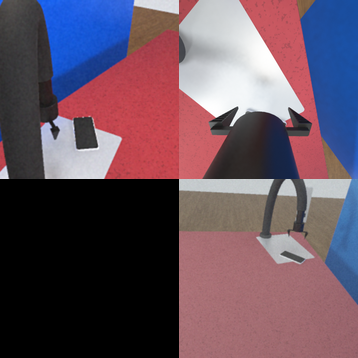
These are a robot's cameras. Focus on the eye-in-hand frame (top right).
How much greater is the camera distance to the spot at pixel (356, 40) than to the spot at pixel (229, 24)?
173 mm
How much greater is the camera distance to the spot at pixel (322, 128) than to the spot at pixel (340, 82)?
571 mm
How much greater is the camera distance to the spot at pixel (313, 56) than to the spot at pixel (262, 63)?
476 mm
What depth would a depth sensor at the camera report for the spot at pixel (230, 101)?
223 mm
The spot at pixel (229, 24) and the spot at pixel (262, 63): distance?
106 mm
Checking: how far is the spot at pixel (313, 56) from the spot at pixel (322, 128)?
1052 mm
